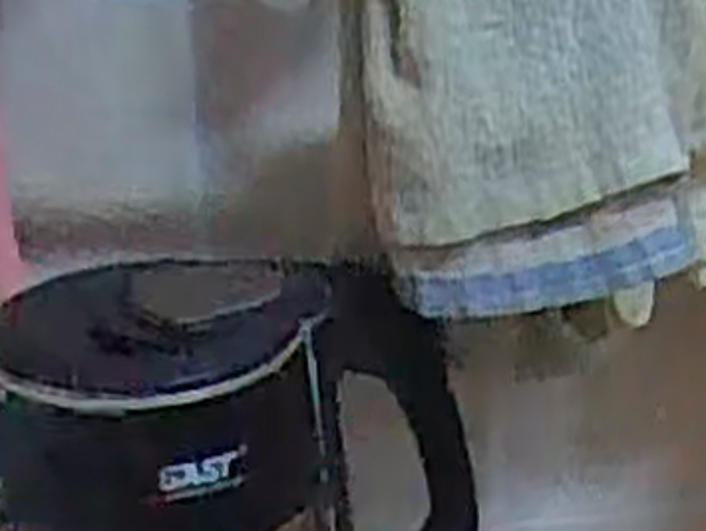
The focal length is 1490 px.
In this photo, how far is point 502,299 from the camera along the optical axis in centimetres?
60.6

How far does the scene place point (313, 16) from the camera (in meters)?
0.658

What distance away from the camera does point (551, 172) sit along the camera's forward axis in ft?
1.925

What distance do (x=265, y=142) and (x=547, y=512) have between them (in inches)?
9.72

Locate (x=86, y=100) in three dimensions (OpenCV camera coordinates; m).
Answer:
(-0.121, -0.075, 0.712)

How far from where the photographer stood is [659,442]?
0.784 m

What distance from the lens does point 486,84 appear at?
58.2 centimetres

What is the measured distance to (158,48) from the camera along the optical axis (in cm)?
67.7

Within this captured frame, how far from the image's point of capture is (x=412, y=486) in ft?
2.241

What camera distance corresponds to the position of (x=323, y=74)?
2.313 ft

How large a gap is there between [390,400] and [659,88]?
179mm

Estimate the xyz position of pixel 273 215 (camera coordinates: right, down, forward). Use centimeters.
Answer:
(-3.5, -2.2, 69.0)

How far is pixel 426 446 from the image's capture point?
2.224 feet

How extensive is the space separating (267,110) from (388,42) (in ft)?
0.517

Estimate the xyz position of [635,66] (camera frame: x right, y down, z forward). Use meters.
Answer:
(0.112, -0.079, 0.589)

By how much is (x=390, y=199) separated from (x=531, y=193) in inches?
2.19
